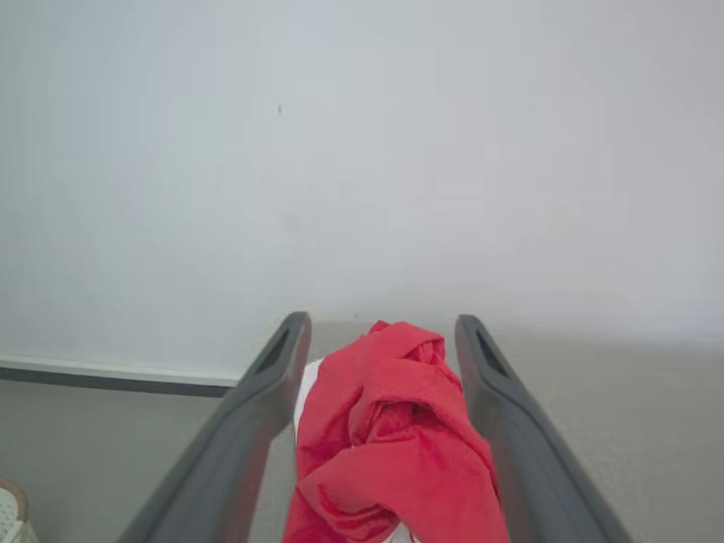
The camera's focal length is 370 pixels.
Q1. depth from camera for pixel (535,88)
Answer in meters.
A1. That's 0.482m.

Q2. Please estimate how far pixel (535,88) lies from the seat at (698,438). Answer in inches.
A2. Roughly 19.6in.

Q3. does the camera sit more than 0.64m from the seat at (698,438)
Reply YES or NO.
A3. NO

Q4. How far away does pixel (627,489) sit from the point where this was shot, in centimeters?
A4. I'd say 34.8cm.

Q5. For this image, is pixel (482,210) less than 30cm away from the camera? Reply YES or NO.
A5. NO

